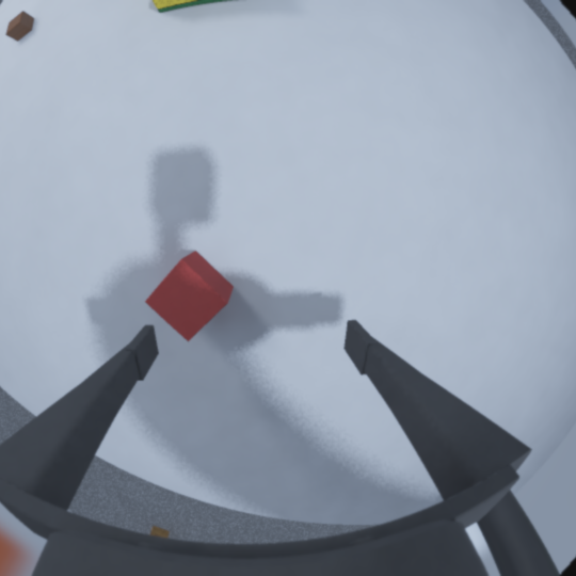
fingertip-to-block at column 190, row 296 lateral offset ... 35 millimeters to the left
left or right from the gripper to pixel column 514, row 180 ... right
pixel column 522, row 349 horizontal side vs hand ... right
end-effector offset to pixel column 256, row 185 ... 4 millimeters to the right, 84 millimeters up and 57 millimeters forward
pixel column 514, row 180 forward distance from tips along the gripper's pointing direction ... 47 millimeters
